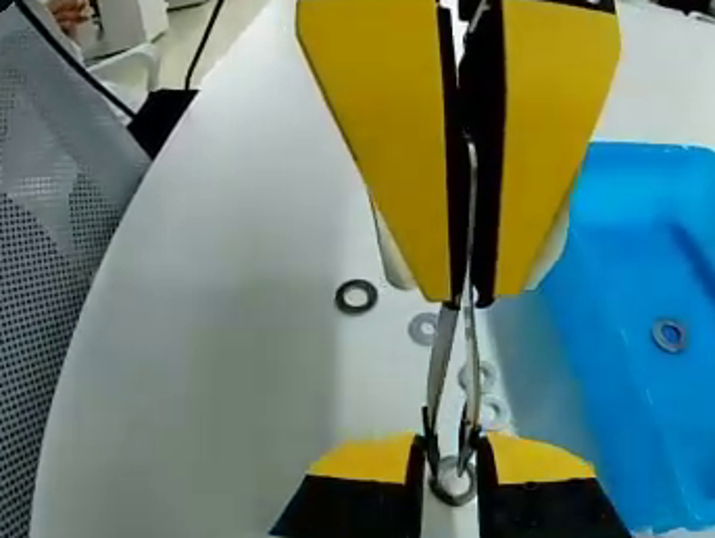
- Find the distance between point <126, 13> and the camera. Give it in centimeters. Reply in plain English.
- Seen from the camera, point <126, 13> lies at a depth of 253.6 centimetres.
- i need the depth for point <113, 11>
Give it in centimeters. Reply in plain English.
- The z-distance from the camera to point <113, 11> is 250.4 centimetres.
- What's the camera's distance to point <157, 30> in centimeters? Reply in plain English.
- Relative to the camera, point <157, 30> sits at a depth of 284.9 centimetres.
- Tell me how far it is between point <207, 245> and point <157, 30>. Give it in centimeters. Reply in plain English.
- Measured in 3D, the distance from point <207, 245> to point <157, 30> is 353.8 centimetres.
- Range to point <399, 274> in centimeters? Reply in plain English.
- The depth of point <399, 274> is 7.2 centimetres.
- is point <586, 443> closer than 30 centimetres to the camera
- yes
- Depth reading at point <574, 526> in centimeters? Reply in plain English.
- From the viewpoint of this photo, point <574, 526> is 6.2 centimetres away.
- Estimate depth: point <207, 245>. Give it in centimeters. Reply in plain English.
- The range from the camera to point <207, 245> is 22.8 centimetres.
